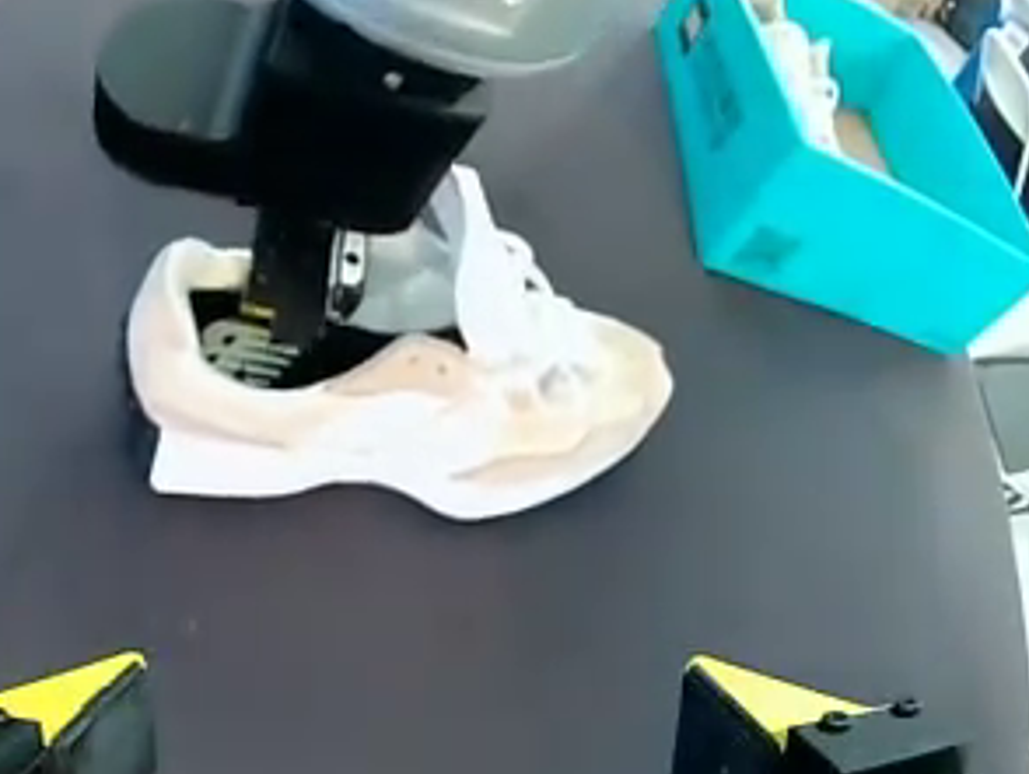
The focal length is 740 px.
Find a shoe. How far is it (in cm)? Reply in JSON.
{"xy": [481, 418], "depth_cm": 33.5}
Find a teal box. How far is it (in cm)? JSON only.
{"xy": [922, 250], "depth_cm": 46.2}
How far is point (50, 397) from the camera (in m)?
0.366
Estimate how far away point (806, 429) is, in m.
0.475
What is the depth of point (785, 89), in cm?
43.5
